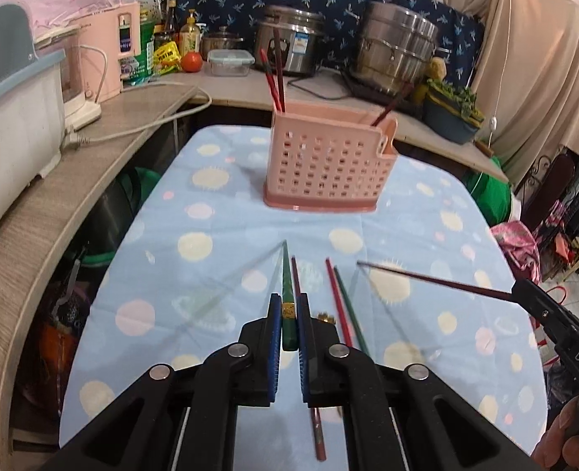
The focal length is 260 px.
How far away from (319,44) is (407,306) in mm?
883

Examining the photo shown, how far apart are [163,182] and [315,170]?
250 mm

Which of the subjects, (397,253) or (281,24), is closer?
(397,253)

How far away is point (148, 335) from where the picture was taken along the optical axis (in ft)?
0.734

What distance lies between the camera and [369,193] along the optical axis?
38.5cm

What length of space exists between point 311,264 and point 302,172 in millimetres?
123

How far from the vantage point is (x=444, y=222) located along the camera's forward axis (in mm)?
426

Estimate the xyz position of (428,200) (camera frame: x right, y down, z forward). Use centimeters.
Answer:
(28.5, -7.2, 46.8)

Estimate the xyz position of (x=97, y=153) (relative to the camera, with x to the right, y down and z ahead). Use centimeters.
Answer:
(-29.7, -12.6, 30.0)

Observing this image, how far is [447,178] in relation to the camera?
563 mm

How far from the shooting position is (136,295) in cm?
25.0

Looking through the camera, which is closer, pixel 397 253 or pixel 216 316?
pixel 216 316

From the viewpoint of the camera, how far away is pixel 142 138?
0.353 meters

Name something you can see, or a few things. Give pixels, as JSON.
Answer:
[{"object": "green chopstick", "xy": [287, 284]}]

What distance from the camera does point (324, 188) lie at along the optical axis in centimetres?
36.1

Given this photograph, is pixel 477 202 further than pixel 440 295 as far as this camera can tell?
Yes

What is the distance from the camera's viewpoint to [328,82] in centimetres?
83.3
